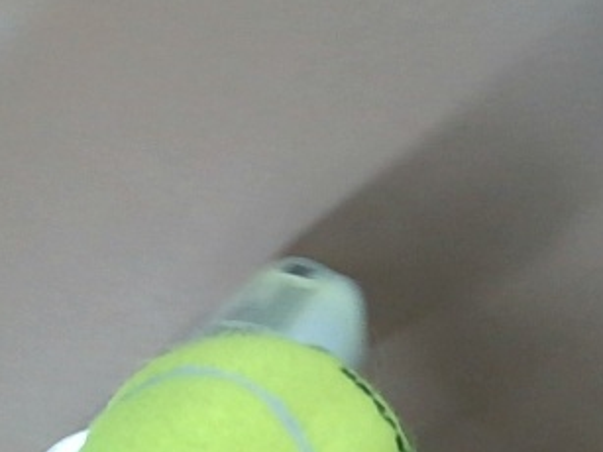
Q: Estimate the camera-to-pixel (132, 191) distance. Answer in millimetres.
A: 426 mm
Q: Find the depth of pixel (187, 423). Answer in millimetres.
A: 128 mm
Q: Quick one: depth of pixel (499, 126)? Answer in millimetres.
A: 373 mm
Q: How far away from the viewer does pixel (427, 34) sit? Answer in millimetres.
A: 372 mm
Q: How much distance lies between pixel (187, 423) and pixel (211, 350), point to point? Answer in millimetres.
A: 18 mm
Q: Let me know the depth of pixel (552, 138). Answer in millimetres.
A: 369 mm
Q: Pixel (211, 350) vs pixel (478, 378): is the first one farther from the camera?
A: No
